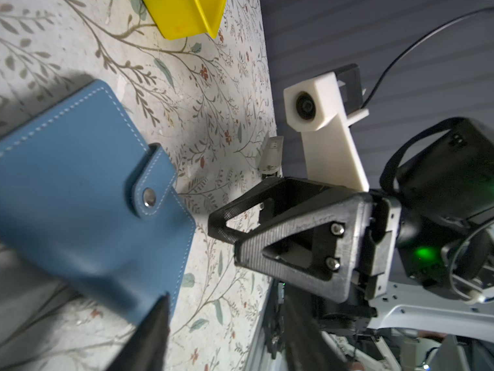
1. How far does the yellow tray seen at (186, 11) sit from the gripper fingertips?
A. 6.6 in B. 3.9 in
A
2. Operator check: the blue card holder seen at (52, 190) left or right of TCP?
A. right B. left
B
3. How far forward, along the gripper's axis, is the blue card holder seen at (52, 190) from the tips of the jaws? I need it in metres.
0.005 m
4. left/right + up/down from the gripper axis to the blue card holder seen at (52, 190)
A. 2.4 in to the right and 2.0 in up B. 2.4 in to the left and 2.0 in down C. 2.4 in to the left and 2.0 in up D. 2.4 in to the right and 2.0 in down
C
